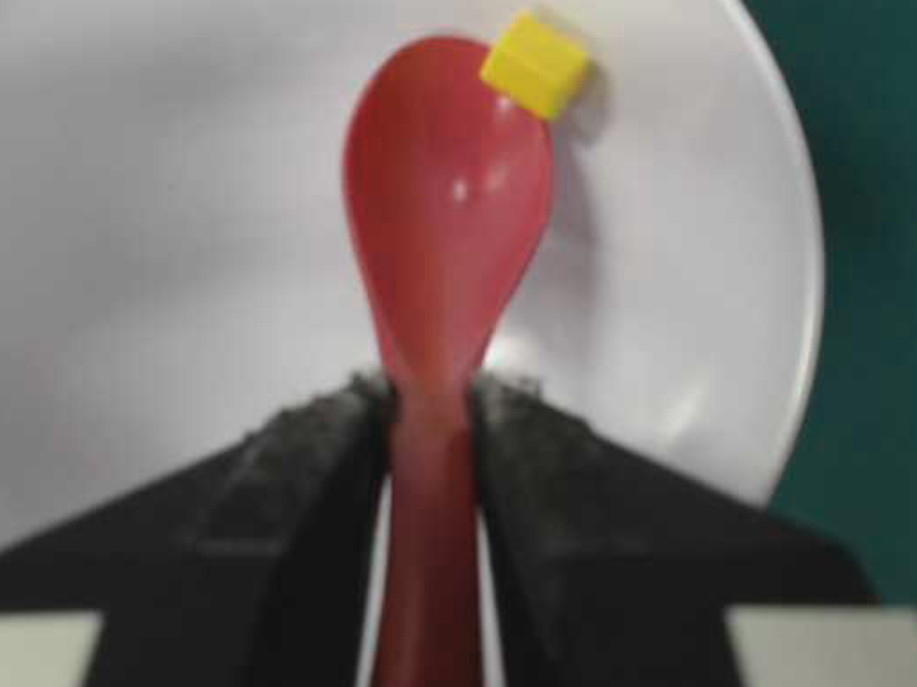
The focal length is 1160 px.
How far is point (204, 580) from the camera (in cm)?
8.4
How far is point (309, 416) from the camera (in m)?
0.13
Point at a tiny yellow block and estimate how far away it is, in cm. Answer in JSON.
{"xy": [534, 65], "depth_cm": 19.5}
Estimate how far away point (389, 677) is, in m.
0.12
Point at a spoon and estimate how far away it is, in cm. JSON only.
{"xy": [446, 211], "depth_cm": 18.5}
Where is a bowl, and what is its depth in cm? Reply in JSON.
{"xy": [115, 248], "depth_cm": 21.9}
